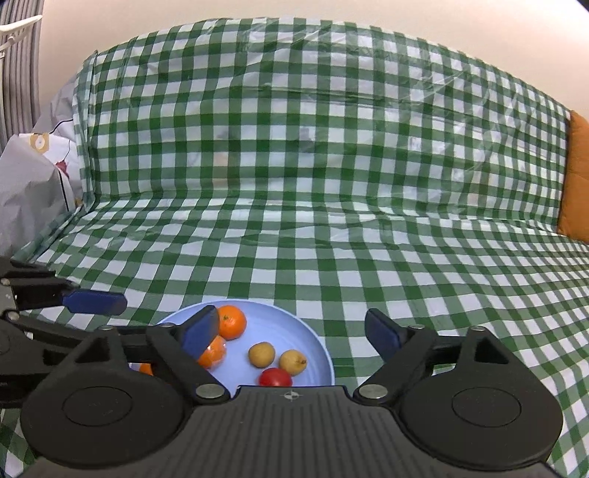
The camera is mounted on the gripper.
Q: Can you see a red fruit?
A: yes
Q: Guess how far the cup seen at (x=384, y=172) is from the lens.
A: no cup in view
Q: how far between the spot at pixel (x=71, y=135) and the spot at pixel (x=164, y=405)
A: 765 mm
Q: Point to a plate, then give the depth in mm.
A: (x=317, y=342), 267 mm
Q: Give a pixel on any yellow-brown fruits, and its distance along the optical axis in mm.
A: (x=261, y=354), 255 mm
Q: If you measured from the camera, would the spot at pixel (x=321, y=313) or the spot at pixel (x=436, y=232) be closer?
A: the spot at pixel (x=321, y=313)
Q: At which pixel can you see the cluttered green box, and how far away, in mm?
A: no cluttered green box visible
